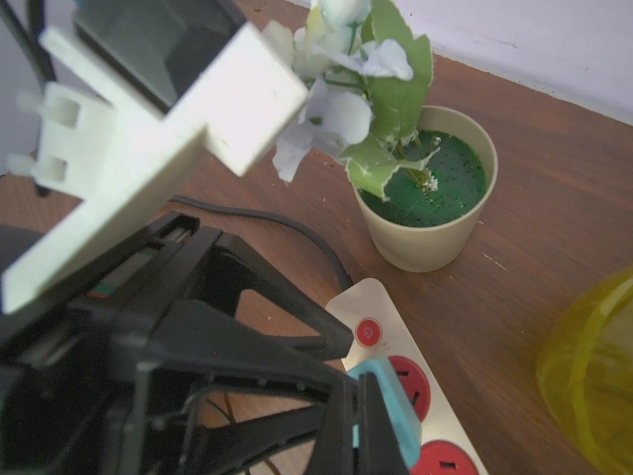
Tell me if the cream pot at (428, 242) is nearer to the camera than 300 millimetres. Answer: Yes.
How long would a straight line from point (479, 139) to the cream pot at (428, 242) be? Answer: 63 millimetres.
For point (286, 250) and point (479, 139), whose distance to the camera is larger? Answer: Point (286, 250).
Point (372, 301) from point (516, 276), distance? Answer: 106 millimetres.
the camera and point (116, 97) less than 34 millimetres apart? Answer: No.
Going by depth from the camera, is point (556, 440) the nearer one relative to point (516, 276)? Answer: Yes.
